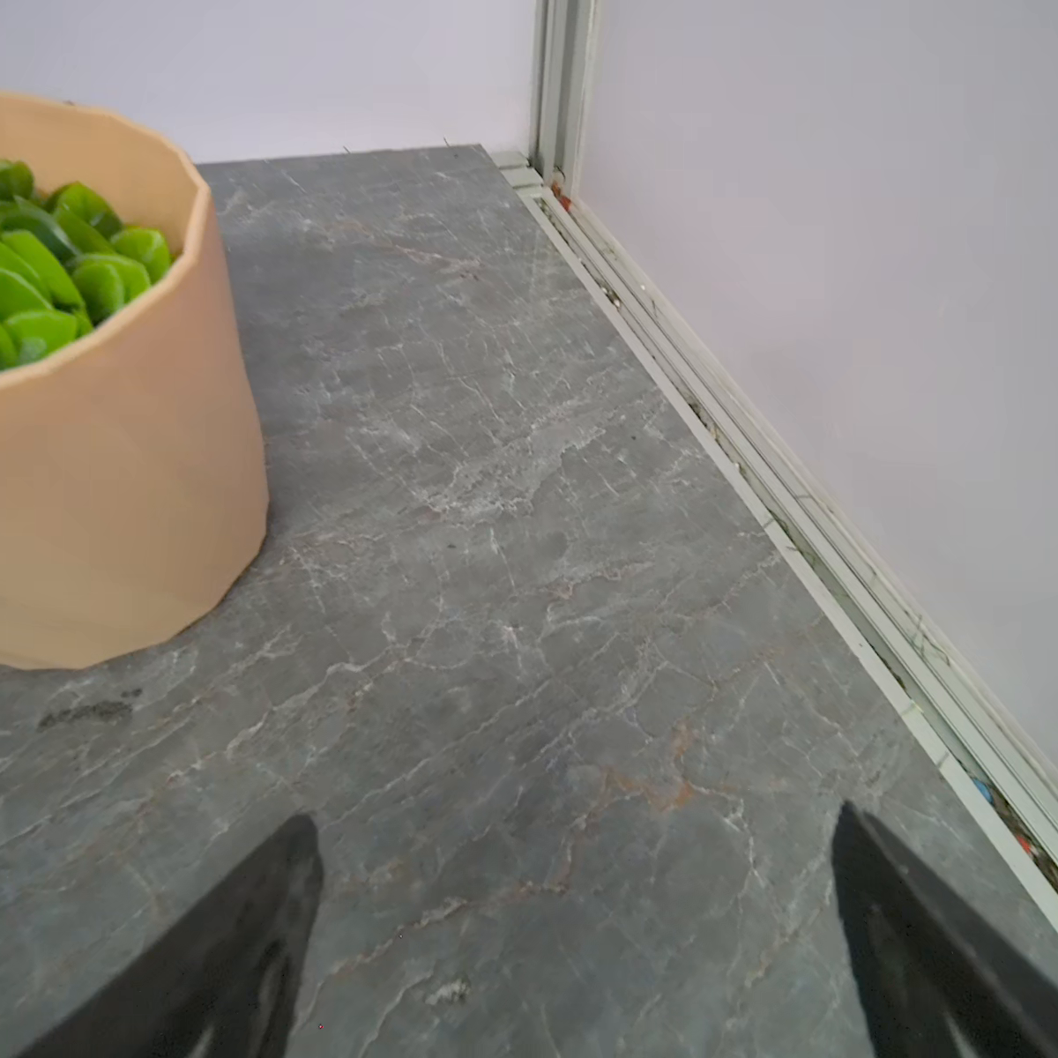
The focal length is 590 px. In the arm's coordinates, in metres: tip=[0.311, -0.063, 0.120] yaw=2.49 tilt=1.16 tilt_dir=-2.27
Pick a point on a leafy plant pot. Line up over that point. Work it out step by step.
Leafy plant pot: at (33, 516)
Spot straight below the gripper: (537, 940)
Offset right in the picture: about -0.125 m
Offset up in the picture: about 0.065 m
Picture right, in the arm's axes = (cos(yaw), sin(yaw)) = (cos(2.49), sin(2.49)) = (-0.795, 0.606)
Picture up, in the arm's axes = (-sin(yaw), cos(yaw)) = (-0.606, -0.795)
Move = offset right * picture right + offset up * picture up = -0.125 * (-0.795, 0.606) + 0.065 * (-0.606, -0.795) = (0.060, -0.127) m
Target = tip + move = (0.311, -0.063) + (0.060, -0.127) = (0.371, -0.190) m
Length of the move = sqrt(0.060^2 + (-0.127)^2) = 0.140 m
Lined up before the move (within 0.02 m)? 0.140 >= 0.02, so no
